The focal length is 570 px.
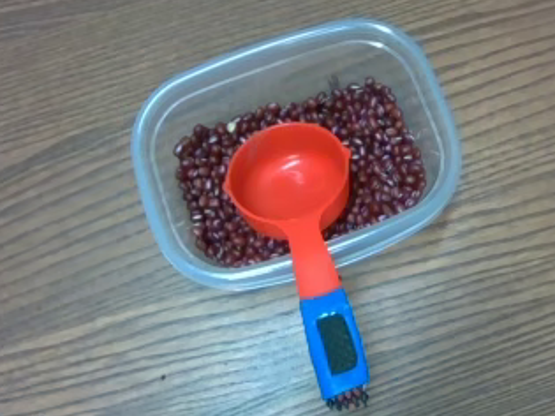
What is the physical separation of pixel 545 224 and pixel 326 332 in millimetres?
172

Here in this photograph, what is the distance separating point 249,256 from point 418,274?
0.339 ft

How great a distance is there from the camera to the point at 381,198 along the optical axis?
319 mm

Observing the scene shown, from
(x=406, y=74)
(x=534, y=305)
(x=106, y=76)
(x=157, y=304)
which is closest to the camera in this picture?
(x=406, y=74)

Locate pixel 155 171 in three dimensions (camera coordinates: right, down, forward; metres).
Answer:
(-0.060, -0.018, 0.299)

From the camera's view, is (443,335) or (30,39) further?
(30,39)

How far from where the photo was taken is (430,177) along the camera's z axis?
0.307 m

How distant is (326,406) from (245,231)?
112 millimetres

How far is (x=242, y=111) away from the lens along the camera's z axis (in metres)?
0.334

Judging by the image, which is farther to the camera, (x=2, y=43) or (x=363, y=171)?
(x=2, y=43)

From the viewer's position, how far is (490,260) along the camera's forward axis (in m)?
0.333

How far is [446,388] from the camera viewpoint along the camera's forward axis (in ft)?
1.048

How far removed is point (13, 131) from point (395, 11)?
26.0cm

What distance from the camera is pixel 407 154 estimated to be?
322 millimetres

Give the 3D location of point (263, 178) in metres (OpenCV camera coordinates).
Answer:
(-0.007, -0.016, 0.322)

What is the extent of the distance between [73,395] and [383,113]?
0.247 metres

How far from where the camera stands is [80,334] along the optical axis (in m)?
0.354

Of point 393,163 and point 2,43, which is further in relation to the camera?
point 2,43

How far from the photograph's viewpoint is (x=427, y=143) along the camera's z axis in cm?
30.4

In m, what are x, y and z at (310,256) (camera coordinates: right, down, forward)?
(0.016, 0.023, 0.267)

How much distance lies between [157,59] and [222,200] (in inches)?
4.83

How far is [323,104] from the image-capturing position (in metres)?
0.340

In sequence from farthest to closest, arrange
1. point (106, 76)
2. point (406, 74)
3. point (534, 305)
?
1. point (106, 76)
2. point (534, 305)
3. point (406, 74)
